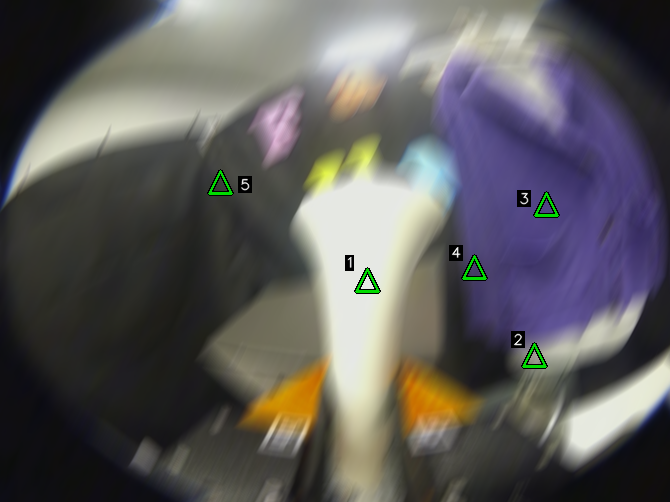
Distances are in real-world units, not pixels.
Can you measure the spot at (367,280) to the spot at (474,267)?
37.1cm
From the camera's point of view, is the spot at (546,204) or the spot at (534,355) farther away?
the spot at (534,355)
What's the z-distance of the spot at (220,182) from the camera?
113.8cm
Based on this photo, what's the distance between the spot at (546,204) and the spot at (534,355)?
33.2cm
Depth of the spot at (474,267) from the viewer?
39.8cm
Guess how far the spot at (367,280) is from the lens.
11.6cm
